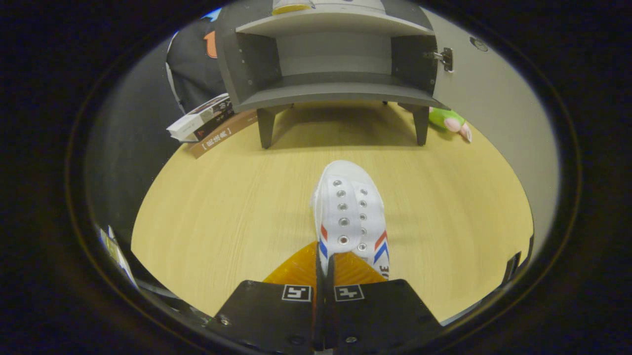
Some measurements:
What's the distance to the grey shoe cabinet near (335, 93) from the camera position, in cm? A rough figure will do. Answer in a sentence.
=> The camera is 21 centimetres from the grey shoe cabinet near (335, 93).
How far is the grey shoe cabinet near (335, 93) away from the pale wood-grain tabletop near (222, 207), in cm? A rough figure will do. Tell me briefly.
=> Around 27 centimetres, point to point.
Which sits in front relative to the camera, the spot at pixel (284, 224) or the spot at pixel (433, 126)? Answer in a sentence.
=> The spot at pixel (284, 224) is the nearer one.
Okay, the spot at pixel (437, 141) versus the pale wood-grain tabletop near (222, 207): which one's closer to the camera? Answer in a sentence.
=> The nearer one is the pale wood-grain tabletop near (222, 207).
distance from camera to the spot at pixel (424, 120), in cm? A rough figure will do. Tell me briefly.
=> Around 26 centimetres.
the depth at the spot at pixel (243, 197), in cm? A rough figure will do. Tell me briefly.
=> About 23 centimetres from the camera.
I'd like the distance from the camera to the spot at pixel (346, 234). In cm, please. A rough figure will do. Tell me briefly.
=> Somewhere near 13 centimetres.
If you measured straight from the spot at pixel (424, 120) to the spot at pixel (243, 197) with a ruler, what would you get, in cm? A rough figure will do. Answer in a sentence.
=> I get 38 centimetres.
